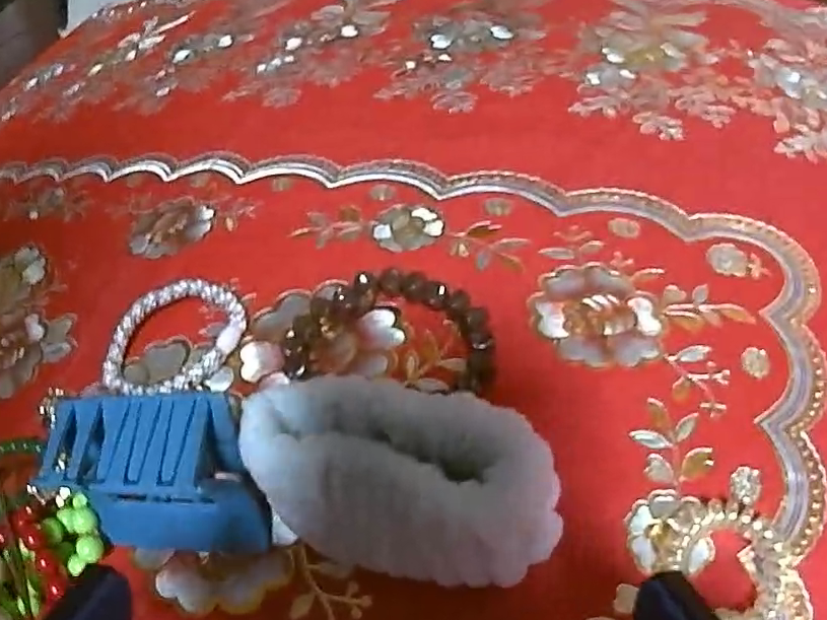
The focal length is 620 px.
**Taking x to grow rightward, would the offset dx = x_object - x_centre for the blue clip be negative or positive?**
negative

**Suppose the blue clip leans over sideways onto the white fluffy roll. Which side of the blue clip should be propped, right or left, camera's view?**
right

